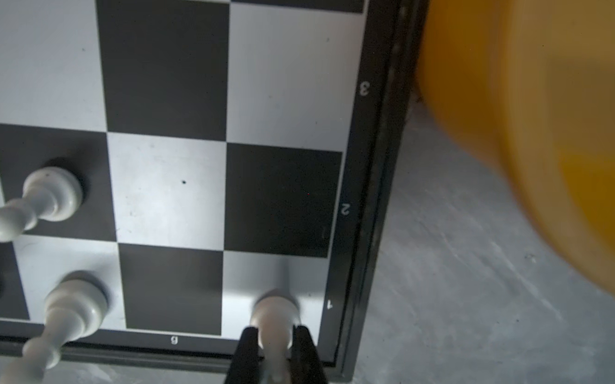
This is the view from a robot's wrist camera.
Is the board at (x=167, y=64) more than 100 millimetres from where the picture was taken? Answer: no
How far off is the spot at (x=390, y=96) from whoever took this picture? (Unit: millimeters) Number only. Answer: 89
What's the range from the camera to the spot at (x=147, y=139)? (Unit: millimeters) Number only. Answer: 88
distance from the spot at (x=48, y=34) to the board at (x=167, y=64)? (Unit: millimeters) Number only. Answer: 33
